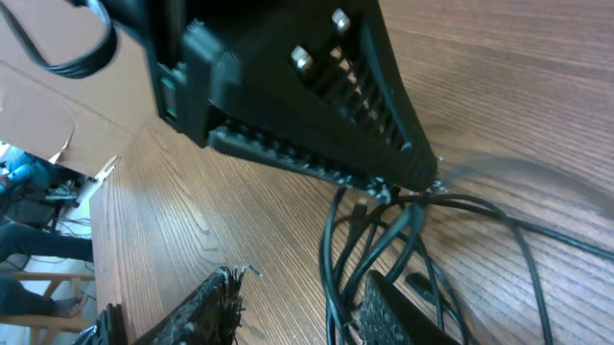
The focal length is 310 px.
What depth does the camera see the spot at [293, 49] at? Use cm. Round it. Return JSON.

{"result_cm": 8}

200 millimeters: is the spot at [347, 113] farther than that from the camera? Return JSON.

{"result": false}

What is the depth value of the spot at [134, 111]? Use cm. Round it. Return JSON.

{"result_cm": 77}

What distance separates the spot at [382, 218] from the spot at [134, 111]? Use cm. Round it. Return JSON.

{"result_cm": 71}

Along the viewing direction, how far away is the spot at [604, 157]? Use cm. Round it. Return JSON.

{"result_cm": 22}

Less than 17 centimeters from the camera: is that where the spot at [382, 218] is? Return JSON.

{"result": false}

